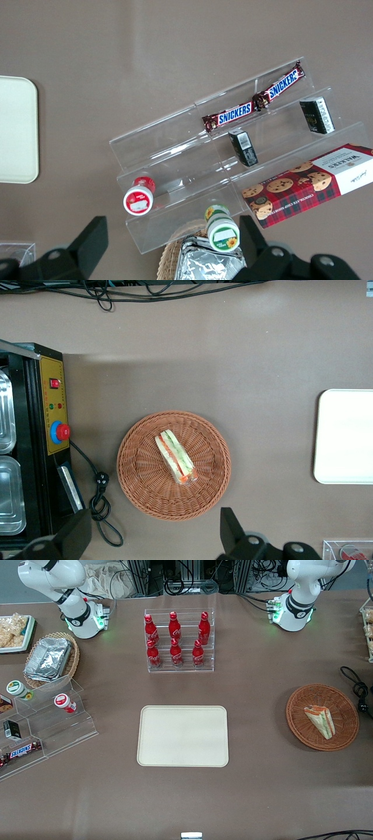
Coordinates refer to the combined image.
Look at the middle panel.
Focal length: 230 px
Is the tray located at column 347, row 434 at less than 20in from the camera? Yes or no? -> No.
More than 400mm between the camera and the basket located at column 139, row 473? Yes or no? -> Yes.
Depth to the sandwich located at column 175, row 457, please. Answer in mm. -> 524mm.
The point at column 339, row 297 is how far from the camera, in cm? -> 58.8cm.
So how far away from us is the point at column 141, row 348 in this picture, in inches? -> 23.7in.
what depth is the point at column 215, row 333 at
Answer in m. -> 0.598m.
